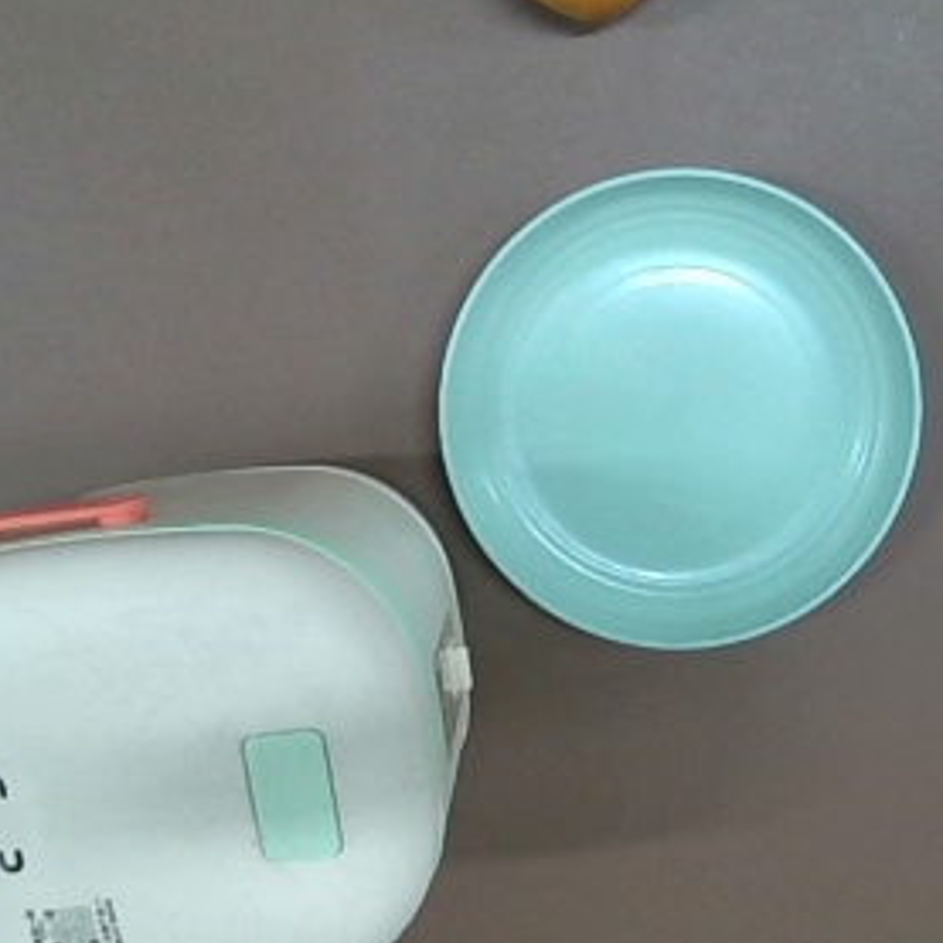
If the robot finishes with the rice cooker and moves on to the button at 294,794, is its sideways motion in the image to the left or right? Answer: right
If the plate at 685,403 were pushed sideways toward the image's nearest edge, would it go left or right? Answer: right
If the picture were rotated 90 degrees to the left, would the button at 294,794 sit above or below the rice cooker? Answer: above
